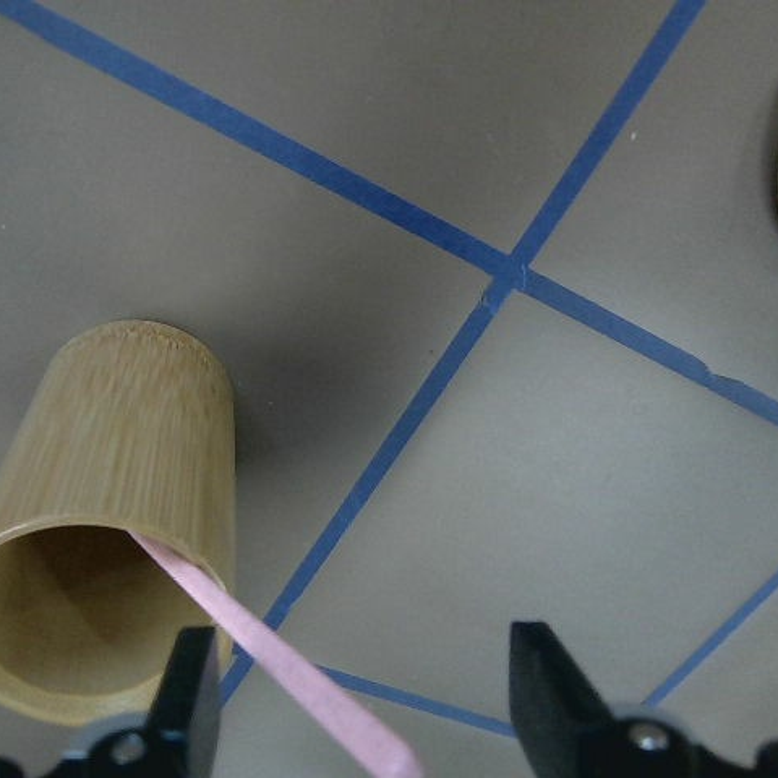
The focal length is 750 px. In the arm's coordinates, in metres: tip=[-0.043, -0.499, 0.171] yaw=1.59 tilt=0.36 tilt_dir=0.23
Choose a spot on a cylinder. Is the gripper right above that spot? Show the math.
Cylinder: at (64, 619)
Spot straight below the gripper: (301, 351)
Error right in the image ≈ -0.089 m
Error up in the image ≈ -0.059 m
Image right, in the arm's axes = (cos(yaw), sin(yaw)) = (cos(1.59), sin(1.59)) = (-0.019, 1.000)
Image up, in the arm's axes = (-sin(yaw), cos(yaw)) = (-1.000, -0.019)
Move = error right × image right + error up × image up = -0.089 × (-0.019, 1.000) + (-0.059) × (-1.000, -0.019) = (0.061, -0.088) m
Goal = tip + move = (-0.043, -0.499) + (0.061, -0.088) = (0.018, -0.587) m
Distance to move = √(0.061² + (-0.088)²) = 0.107 m
Lined up (within 0.02 m)? 0.107 ≥ 0.02, so no
